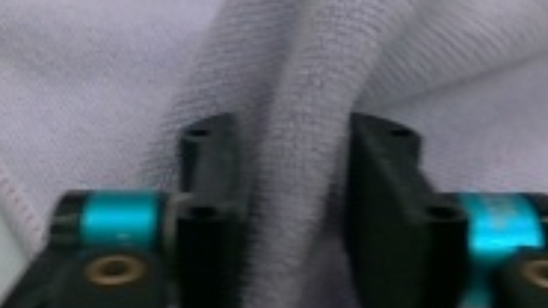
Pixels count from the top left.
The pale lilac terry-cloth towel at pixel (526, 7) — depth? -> about 0.116 meters
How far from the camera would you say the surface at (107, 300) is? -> about 0.066 meters
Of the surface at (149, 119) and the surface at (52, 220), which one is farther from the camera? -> the surface at (149, 119)
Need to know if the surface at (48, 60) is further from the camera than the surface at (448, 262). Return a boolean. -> true
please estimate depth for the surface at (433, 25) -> about 0.112 meters
